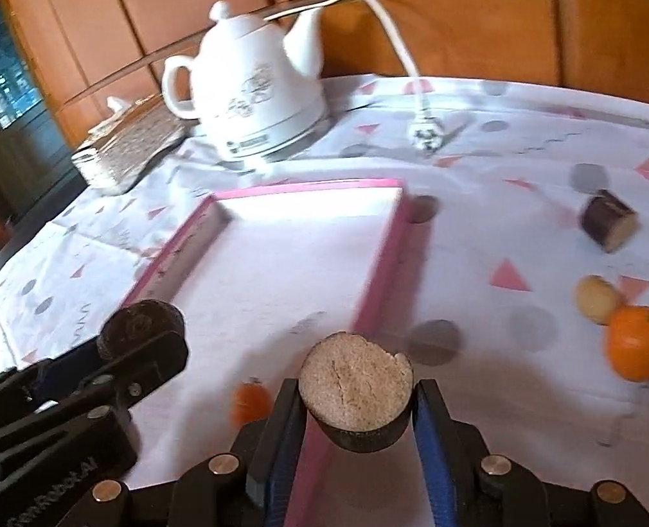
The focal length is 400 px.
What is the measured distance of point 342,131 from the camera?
0.429 m

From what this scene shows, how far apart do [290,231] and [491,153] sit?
185mm

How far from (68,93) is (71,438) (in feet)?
4.342

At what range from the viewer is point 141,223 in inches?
17.44

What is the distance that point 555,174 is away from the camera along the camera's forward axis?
0.859 ft

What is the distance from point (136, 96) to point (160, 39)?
211mm

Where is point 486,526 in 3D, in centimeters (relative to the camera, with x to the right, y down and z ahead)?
(2.9, 4.9, 5.7)

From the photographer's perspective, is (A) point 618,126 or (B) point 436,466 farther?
(A) point 618,126

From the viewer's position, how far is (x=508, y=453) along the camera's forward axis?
14.8cm

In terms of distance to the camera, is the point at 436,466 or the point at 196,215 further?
the point at 196,215

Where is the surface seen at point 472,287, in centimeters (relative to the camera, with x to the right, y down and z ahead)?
(8.6, 1.4, 22.0)

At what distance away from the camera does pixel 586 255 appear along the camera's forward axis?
0.215m

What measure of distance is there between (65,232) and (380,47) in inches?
21.31

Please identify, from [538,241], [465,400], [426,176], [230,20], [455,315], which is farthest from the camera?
[230,20]

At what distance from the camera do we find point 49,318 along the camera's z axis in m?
0.366

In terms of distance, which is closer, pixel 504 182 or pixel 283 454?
pixel 283 454

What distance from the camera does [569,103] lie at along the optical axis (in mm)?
326

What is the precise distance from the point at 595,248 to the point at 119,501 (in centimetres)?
27.4

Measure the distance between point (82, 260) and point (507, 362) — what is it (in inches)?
18.90

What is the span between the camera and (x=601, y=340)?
0.172 metres

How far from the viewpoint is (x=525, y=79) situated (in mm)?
366

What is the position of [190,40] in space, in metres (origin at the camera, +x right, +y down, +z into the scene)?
(-0.246, -0.398, 0.600)

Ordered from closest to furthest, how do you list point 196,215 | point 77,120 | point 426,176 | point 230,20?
point 426,176
point 196,215
point 230,20
point 77,120
